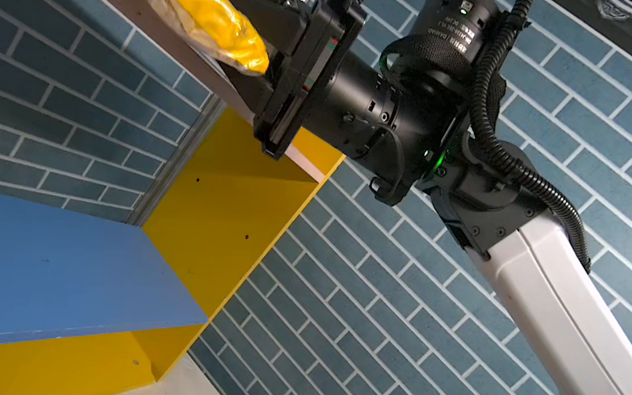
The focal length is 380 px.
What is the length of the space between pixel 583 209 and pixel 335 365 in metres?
0.468

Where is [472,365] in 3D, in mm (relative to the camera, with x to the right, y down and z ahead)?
(265, 268, 624)

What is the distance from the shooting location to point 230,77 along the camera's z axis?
0.806 ft

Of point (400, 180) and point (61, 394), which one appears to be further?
point (61, 394)

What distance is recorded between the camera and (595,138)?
2.089ft

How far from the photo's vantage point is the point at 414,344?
65.2 cm

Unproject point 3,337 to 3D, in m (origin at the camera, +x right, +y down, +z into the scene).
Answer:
(-0.263, 0.108, 0.288)

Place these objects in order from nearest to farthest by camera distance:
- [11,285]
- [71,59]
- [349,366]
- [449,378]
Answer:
[11,285] → [71,59] → [449,378] → [349,366]

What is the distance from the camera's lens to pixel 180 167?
79.5 centimetres

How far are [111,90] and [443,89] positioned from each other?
20.60 inches

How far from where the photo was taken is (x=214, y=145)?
2.016 ft

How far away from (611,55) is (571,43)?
0.057 m

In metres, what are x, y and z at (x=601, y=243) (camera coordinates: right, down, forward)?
(0.435, 0.072, 0.612)

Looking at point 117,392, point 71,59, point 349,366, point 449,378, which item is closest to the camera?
point 117,392

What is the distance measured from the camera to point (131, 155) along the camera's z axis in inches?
28.16

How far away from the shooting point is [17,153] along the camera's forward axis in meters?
0.539

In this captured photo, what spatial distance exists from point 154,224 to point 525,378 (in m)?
0.657

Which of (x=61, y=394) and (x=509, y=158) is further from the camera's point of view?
(x=61, y=394)

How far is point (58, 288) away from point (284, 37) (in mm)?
337

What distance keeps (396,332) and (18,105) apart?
0.654m

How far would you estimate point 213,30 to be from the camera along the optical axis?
215mm

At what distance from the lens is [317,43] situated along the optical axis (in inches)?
9.02
